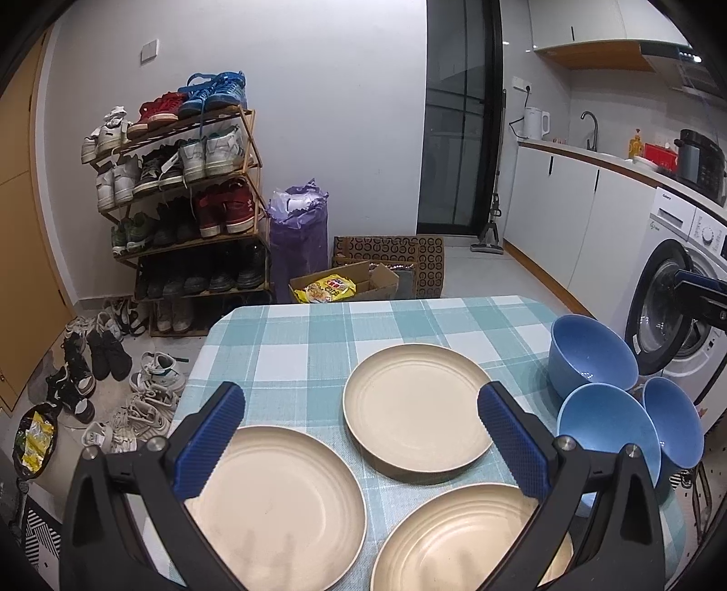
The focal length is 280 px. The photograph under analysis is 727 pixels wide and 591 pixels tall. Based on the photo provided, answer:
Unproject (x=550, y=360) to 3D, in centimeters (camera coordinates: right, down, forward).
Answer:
(27.4, 8.5, 33.2)

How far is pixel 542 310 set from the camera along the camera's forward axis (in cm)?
51.7

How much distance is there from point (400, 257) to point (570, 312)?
42.35 inches

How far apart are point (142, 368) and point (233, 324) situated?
613mm

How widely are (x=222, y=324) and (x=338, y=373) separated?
24.0cm

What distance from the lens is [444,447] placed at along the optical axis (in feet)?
0.92

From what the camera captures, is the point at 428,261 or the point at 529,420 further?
the point at 428,261

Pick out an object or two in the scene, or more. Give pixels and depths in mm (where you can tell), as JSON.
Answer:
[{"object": "near-middle plate", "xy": [459, 541]}, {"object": "tabletop", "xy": [291, 336], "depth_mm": 443}]

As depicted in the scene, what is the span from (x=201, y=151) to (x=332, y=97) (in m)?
0.53

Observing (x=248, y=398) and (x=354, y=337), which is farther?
(x=354, y=337)

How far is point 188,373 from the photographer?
0.89 m

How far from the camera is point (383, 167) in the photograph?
1034 millimetres

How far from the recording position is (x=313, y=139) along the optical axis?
0.93 m

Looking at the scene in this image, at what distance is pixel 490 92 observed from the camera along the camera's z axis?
1.35 m

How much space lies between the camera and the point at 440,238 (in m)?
1.21

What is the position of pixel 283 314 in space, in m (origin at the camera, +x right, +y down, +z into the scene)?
(-0.141, 0.022, 0.492)

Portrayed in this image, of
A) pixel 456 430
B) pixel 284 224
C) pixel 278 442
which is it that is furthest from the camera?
pixel 284 224

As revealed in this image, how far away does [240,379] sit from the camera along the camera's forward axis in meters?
0.36
